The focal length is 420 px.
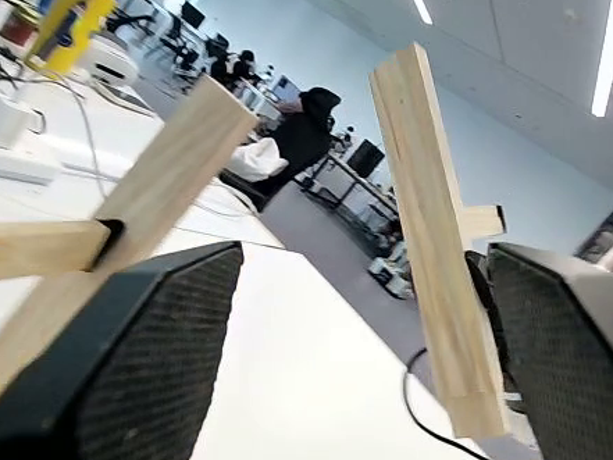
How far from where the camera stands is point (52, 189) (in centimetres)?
53.7

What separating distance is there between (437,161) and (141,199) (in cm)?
18.4

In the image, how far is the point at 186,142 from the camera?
9.39 inches

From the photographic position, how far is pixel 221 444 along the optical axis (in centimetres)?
35.9

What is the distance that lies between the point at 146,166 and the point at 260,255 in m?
0.54

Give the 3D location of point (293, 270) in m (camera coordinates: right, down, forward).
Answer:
(-0.022, 0.077, 0.812)

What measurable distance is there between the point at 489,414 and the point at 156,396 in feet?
0.81

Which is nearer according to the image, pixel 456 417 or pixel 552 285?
pixel 552 285

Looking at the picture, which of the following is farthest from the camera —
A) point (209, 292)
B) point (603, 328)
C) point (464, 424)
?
point (464, 424)

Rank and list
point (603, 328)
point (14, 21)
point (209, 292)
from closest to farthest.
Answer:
point (603, 328)
point (209, 292)
point (14, 21)

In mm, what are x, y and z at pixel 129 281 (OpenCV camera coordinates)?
(-28, 8, 73)

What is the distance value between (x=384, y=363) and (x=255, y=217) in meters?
0.42

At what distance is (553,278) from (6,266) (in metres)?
0.20

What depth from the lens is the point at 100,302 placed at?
6.9 cm

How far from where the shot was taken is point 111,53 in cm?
105.0

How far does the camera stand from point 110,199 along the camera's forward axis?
0.24 meters

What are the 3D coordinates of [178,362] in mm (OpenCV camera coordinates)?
(-21, 22, 75)

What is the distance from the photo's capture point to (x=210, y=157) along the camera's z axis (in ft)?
0.78

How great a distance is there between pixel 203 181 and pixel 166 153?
0.078 ft

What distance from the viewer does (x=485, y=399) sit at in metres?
0.26

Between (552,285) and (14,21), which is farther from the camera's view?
(14,21)

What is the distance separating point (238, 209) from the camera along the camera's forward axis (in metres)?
0.91

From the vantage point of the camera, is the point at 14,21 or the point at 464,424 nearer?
the point at 464,424
